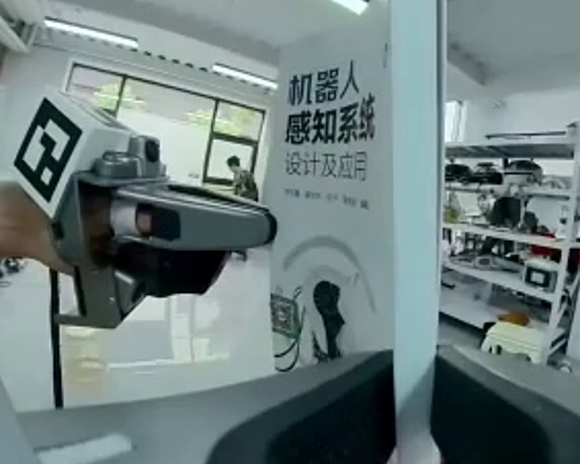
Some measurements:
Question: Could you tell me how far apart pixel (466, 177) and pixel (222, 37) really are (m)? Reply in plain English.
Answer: About 3.25 metres, straight-line.

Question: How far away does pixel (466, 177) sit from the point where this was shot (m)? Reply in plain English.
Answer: Looks like 2.55 metres.

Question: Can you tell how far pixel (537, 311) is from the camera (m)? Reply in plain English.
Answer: Around 2.24 metres.

